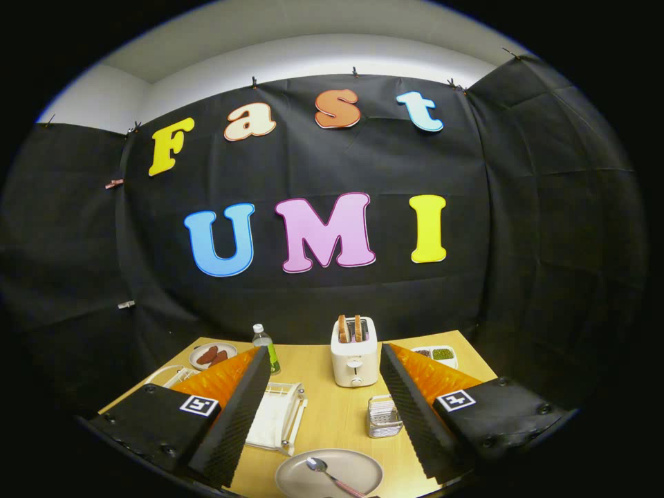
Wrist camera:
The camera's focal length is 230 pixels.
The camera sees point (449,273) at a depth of 85.1 centimetres.
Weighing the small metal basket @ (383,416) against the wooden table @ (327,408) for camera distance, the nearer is the small metal basket.
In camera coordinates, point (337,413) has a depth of 41.4 centimetres.
